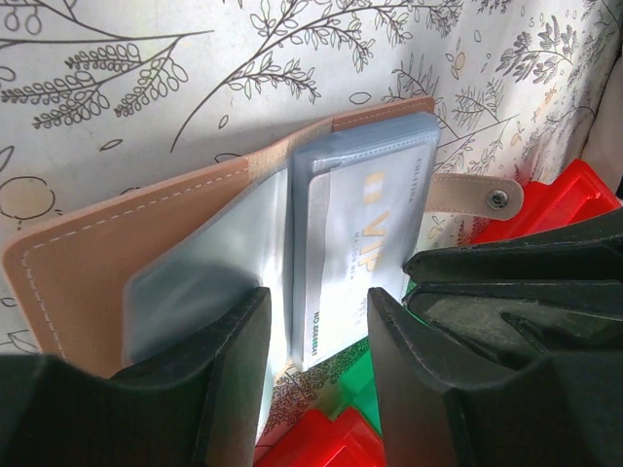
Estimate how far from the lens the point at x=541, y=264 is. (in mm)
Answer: 165 mm.
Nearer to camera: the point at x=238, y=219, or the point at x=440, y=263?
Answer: The point at x=238, y=219.
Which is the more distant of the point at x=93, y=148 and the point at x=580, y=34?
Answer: The point at x=580, y=34.
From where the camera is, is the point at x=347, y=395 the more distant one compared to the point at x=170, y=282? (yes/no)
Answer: Yes.
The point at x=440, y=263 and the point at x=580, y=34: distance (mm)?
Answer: 206 mm.
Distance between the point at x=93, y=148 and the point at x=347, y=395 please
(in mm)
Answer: 200 mm.
